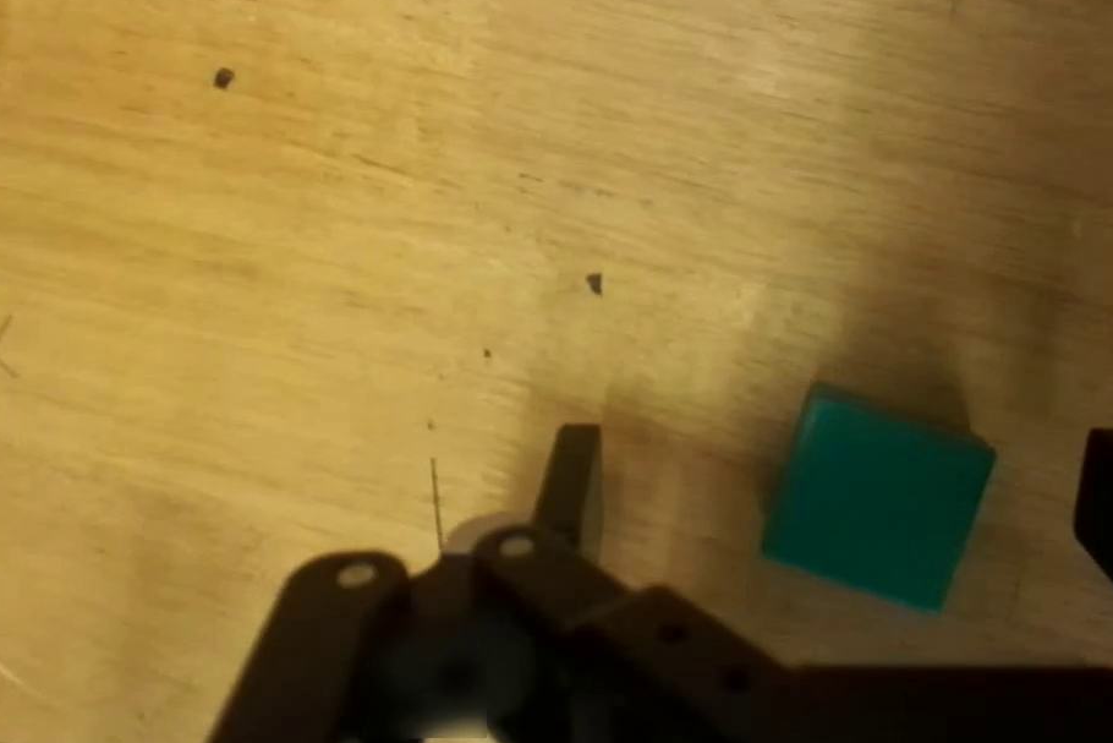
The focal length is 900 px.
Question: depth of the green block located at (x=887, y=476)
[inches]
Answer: 6.3

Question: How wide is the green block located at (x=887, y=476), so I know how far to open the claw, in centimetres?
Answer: 3.4

